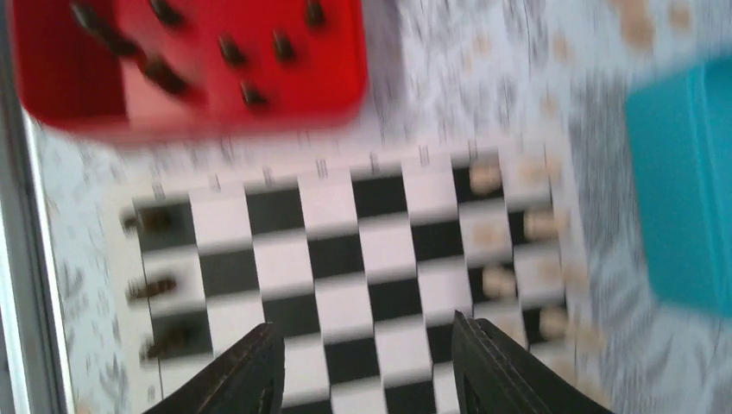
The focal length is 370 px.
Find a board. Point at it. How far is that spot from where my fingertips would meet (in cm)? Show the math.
Where the fingertips would meet: pixel (375, 342), depth ≈ 9.5 cm
Board: pixel (342, 245), depth ≈ 26.3 cm
Forward = object depth − fingertip depth = 26.3 − 9.5 = 16.8 cm
Right of the fingertips ≈ -2.0 cm
Down from the fingertips ≈ -0.9 cm
Distance = √(forward² + right² + down²) = √(16.8² + (-2.0)² + (-0.9)²) = 16.9 cm
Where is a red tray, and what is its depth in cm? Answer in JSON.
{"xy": [87, 94], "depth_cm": 24.5}
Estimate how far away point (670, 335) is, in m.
0.289
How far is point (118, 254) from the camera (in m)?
0.247
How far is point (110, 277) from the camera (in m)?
0.247
